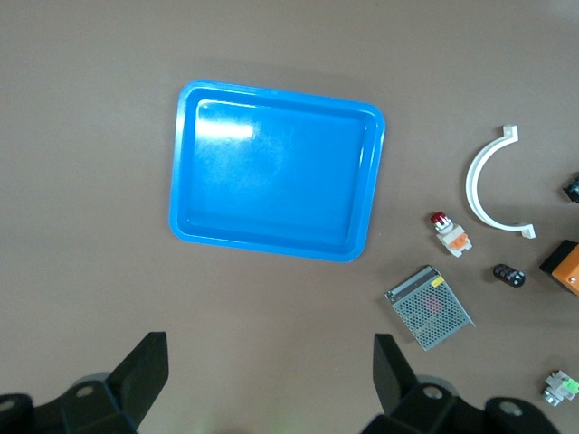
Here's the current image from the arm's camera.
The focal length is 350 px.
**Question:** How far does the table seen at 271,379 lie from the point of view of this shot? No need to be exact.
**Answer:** 67cm

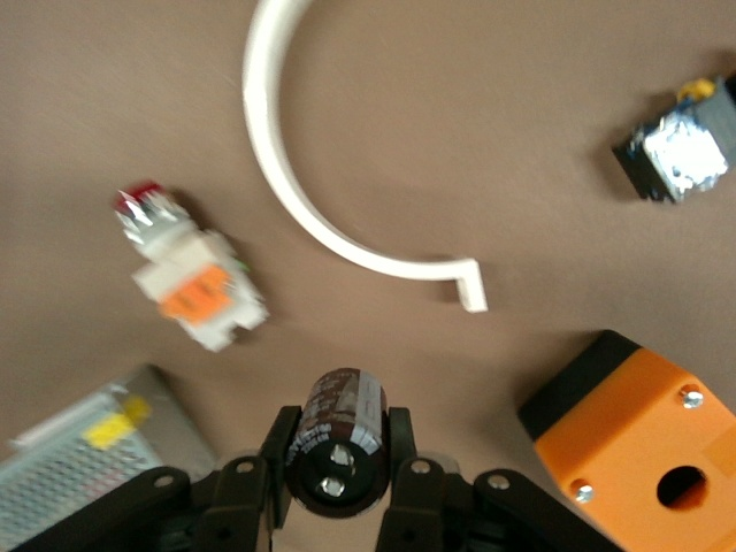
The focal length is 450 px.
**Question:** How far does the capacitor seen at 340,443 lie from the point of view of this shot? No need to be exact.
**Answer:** 12cm

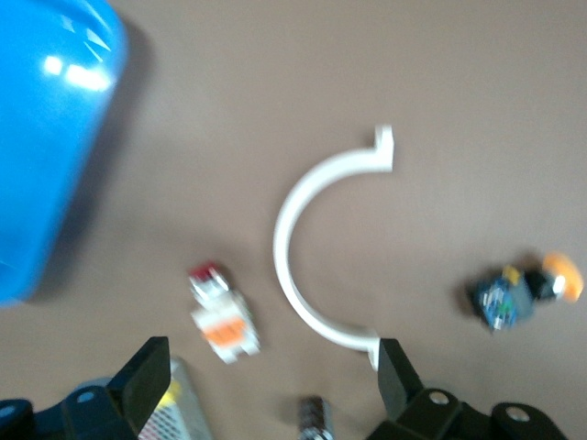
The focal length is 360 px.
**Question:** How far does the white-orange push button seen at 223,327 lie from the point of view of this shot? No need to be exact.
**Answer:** 28cm

